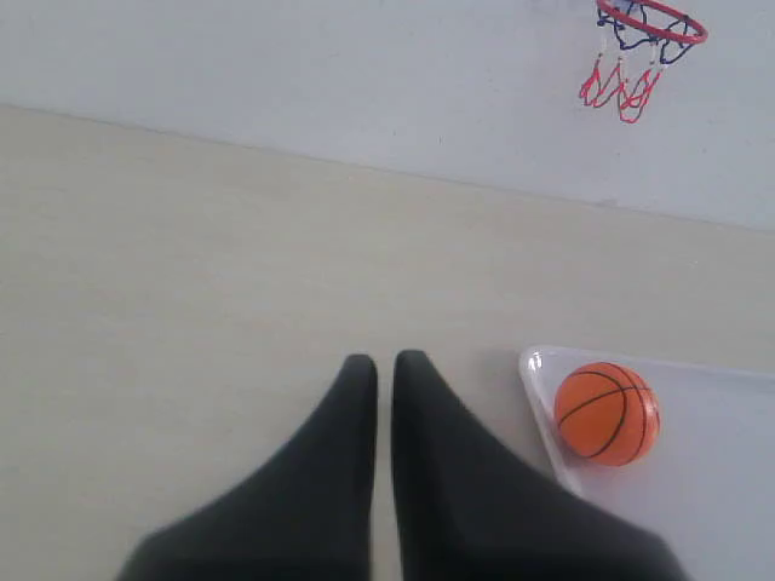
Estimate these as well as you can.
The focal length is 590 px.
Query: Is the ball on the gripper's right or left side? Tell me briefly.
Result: Right, that's it.
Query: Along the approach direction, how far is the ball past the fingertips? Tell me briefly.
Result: 19.4 centimeters in the pointing direction.
